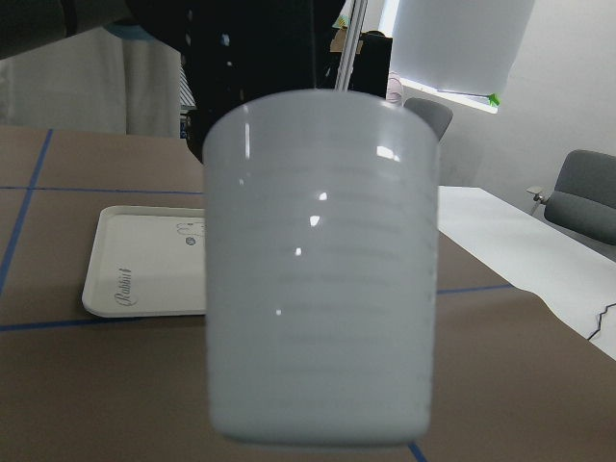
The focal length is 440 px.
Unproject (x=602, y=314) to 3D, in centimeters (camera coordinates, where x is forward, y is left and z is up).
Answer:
(100.2, -66.2, -19.2)

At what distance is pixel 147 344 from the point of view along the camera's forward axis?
1.659 ft

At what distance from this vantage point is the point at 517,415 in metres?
0.511

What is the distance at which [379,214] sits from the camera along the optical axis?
0.111 meters

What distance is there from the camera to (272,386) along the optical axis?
0.104m

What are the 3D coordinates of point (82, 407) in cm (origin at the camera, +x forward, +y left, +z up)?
(41.5, 21.2, -16.7)

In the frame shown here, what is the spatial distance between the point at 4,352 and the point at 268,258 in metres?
0.475

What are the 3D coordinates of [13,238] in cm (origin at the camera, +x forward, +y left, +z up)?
(64.9, 43.2, -1.3)

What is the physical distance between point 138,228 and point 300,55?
640 mm

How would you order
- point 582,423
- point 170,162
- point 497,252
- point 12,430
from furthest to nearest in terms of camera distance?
1. point 497,252
2. point 170,162
3. point 582,423
4. point 12,430

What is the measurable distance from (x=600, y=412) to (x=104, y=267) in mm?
670

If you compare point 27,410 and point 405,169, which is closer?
point 405,169

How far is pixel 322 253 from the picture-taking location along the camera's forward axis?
106 millimetres

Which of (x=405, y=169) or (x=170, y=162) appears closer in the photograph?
(x=405, y=169)

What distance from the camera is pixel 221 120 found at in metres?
0.127

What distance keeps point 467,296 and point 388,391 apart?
687 mm

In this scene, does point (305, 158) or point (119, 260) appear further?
point (119, 260)

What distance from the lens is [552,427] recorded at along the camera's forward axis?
1.650ft

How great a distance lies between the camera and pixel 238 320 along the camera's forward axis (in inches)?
4.41

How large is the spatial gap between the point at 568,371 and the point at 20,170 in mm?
1000

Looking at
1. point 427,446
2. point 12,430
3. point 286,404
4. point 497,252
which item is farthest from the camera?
point 497,252

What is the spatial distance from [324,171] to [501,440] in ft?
1.572

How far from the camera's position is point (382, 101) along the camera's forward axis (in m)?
0.118
